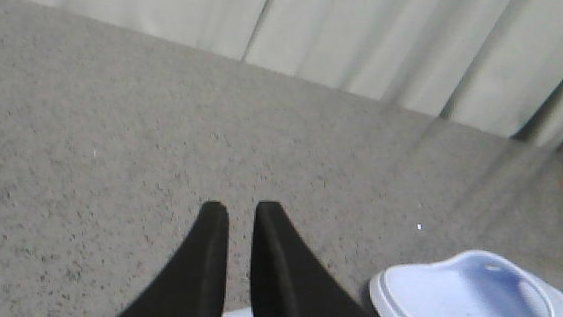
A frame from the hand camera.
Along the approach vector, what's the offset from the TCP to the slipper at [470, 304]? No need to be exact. It's 23 cm.
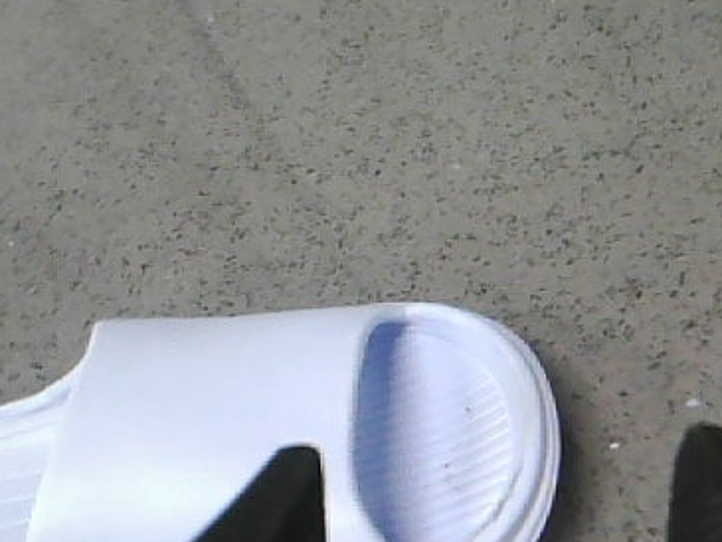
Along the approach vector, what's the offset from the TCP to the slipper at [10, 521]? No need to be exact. It's 14 cm.
